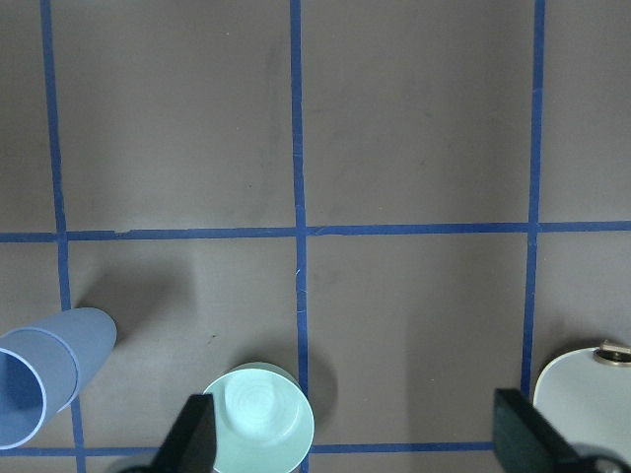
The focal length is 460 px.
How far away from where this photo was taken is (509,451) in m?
0.134

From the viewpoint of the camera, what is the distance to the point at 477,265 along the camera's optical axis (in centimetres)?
47.0

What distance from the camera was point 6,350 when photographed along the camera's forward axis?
1.144 ft

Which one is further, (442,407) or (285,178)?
(442,407)

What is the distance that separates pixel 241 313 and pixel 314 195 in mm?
145

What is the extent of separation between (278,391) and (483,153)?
12.73 inches

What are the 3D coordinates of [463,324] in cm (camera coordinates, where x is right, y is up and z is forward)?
(15.3, -9.2, 47.8)

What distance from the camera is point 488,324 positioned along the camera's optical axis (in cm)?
47.8

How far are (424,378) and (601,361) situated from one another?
0.175 metres

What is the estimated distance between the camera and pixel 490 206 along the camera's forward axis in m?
0.462

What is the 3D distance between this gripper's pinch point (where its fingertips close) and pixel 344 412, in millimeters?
356

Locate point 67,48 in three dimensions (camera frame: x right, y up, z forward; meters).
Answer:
(-0.244, 0.183, 0.445)

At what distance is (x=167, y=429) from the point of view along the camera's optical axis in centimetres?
49.5

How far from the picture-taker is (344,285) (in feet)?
1.553

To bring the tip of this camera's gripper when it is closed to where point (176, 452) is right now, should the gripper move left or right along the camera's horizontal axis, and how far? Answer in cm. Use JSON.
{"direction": "left", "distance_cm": 4.6}

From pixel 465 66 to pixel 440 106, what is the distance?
0.045m

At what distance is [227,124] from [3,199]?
242 mm

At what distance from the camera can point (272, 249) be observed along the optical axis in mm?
469

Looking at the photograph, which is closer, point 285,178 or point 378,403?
point 285,178

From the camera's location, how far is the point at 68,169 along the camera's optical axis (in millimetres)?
460

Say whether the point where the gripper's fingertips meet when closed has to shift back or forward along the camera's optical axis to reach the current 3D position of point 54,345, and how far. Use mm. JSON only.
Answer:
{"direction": "forward", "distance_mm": 216}

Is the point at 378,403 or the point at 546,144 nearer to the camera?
the point at 546,144

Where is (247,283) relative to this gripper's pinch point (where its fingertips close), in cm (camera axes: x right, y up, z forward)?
(-8.4, 0.9, 31.4)

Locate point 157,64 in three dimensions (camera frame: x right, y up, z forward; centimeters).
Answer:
(-15.6, 16.8, 44.6)

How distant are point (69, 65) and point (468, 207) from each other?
419 mm
